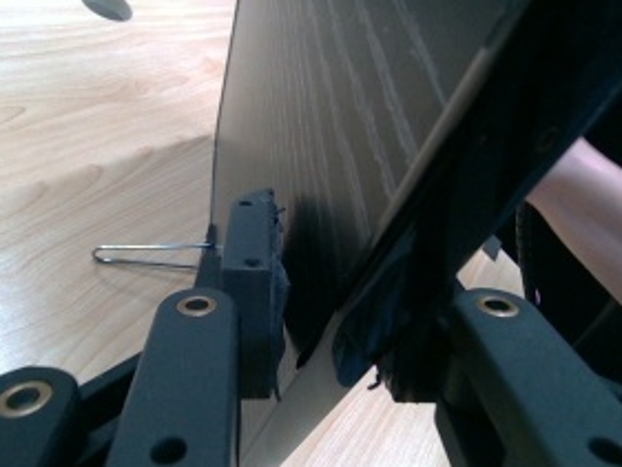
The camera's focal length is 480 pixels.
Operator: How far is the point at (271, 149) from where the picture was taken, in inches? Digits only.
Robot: 6.8
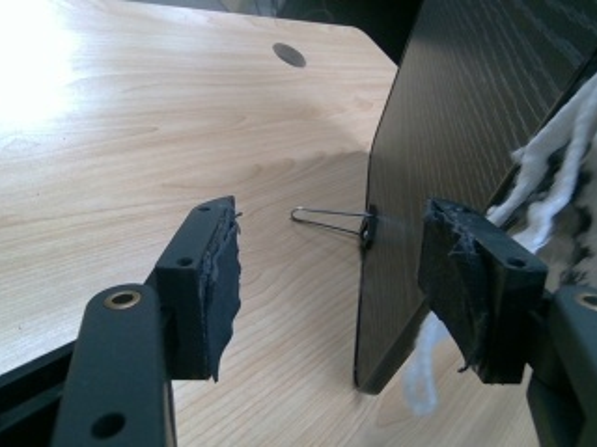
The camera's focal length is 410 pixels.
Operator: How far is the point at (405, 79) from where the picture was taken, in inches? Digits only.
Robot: 15.3
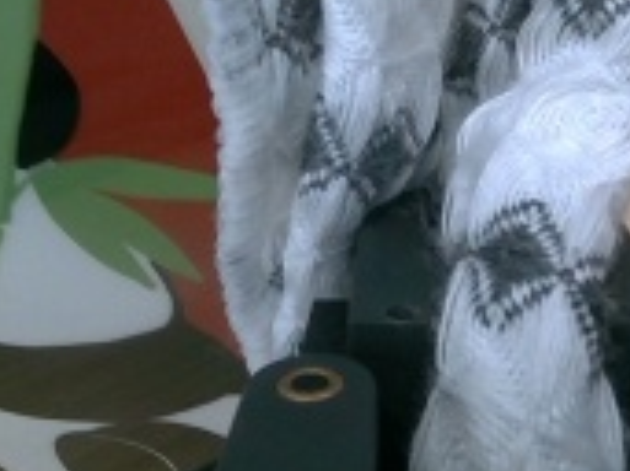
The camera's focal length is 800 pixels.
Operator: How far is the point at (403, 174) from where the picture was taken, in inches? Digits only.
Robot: 3.6
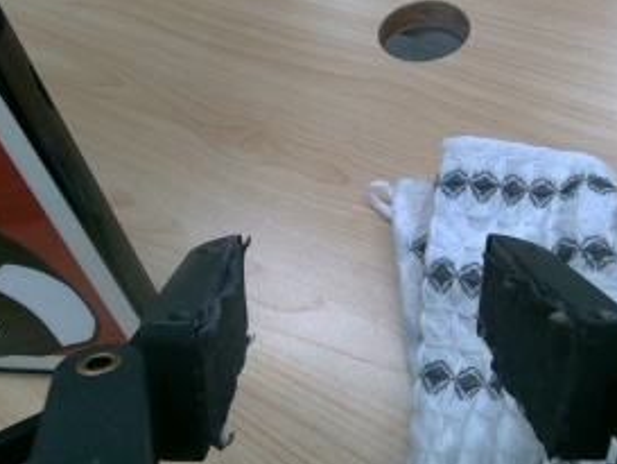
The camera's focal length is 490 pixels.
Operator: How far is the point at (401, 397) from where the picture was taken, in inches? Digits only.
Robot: 7.0
